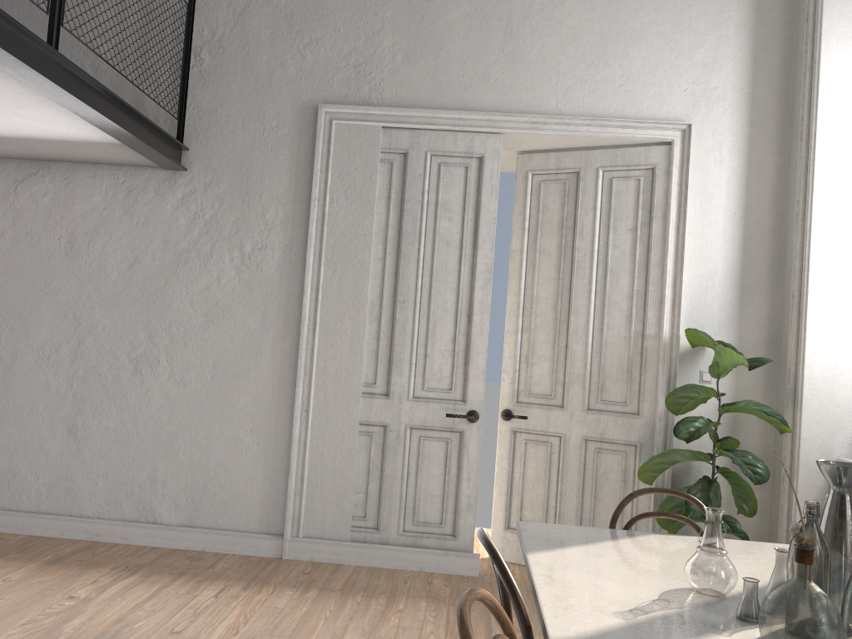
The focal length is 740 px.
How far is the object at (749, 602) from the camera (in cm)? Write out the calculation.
Endpoints: (751, 577), (746, 622)
Actual size ≈ 10.7 cm
Size in pixels = √((751 − 746)² + (622 − 577)²) = 45 px
Depth = focal length × actual size / size in pixels = 740 × 10.7 / 45 = 176.0 cm
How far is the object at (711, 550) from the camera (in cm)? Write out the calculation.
Endpoints: (706, 507), (726, 595)
Actual size ≈ 23.9 cm
Size in pixels = √((726 − 706)² + (595 − 507)²) = 90 px
Depth = focal length × actual size / size in pixels = 740 × 23.9 / 90 = 196.5 cm
